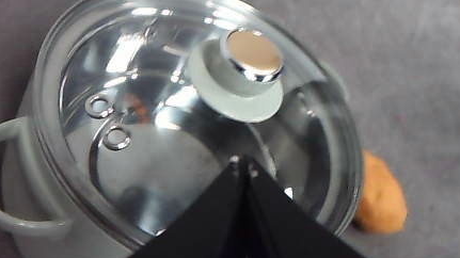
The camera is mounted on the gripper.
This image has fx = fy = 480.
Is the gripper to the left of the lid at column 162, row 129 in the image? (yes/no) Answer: no
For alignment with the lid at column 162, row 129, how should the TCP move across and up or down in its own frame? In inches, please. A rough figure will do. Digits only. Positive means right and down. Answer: [-3, 5]
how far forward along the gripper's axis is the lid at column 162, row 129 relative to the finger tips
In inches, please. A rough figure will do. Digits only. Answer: 12
